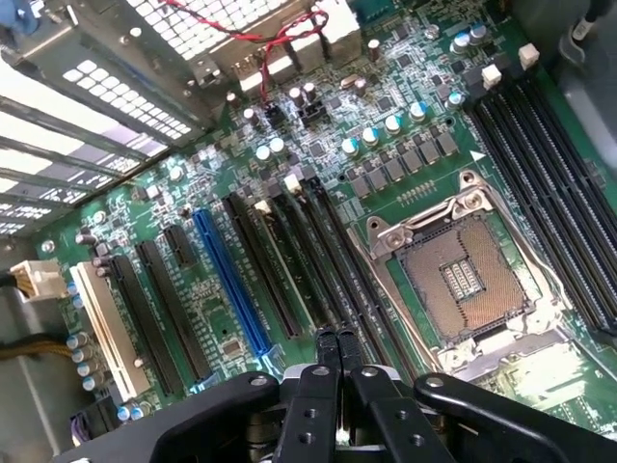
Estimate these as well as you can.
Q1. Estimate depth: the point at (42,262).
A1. 9.1 inches

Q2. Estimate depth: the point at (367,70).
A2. 8.5 inches

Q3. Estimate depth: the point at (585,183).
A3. 7.5 inches

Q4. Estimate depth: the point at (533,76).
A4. 7.7 inches

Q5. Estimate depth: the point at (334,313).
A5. 8.3 inches

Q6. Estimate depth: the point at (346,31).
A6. 7.5 inches

